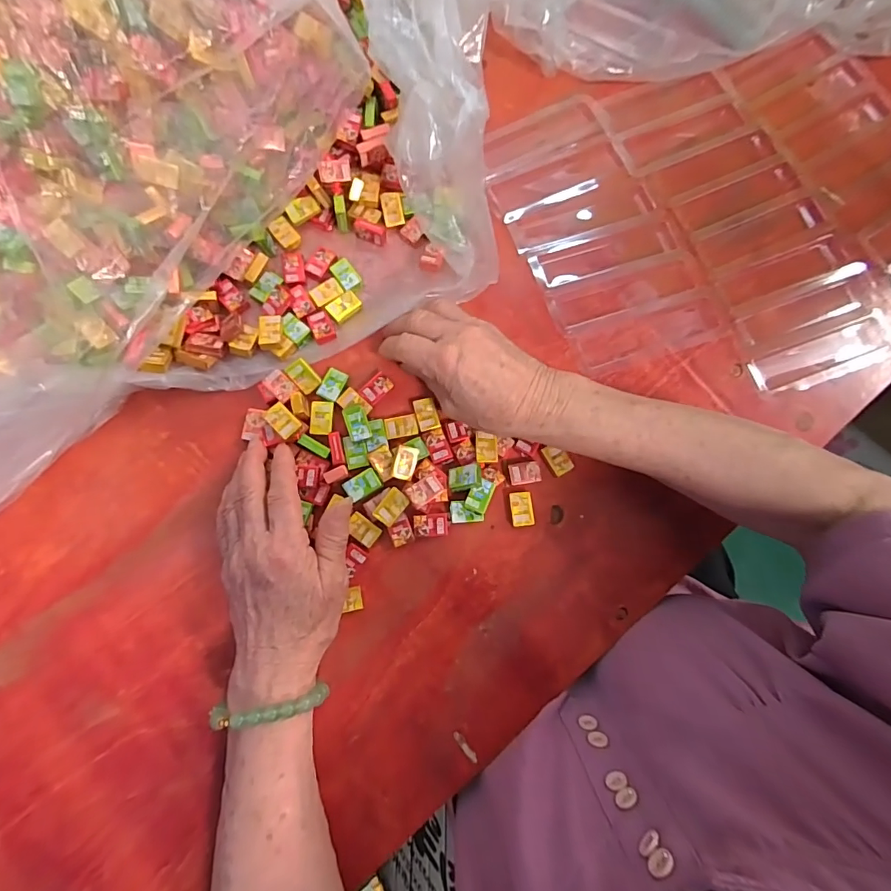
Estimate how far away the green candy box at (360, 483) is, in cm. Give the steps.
Edge pixels: (346, 495), (378, 475)
Actual span: about 2.8 cm
Apparent span = sqrt((378 - 346)^2 + (495 - 475)^2) = 38 px
Focal length: about 460 px
Depth = focal length * actual span / apparent span = 460 * 2.8 / 38 = 33.9 cm
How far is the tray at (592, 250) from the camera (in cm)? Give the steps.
Edge pixels: (528, 116), (662, 356)
Actual span: about 23.8 cm
Apparent span = sqrt((662 - 528)^2 + (356 - 116)^2) = 275 px
Depth = focal length * actual span / apparent span = 460 * 23.8 / 275 = 39.8 cm
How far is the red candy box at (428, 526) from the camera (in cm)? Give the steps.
Edge pixels: (413, 524), (448, 524)
Actual span: about 2.7 cm
Apparent span = 448 - 413 = 35 px
Depth = focal length * actual span / apparent span = 460 * 2.7 / 35 = 35.5 cm
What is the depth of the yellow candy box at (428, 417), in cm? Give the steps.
Edge pixels: (422, 398), (431, 431)
Actual span: about 2.7 cm
Apparent span = sqrt((431 - 422)^2 + (431 - 398)^2) = 34 px
Depth = focal length * actual span / apparent span = 460 * 2.7 / 34 = 36.5 cm
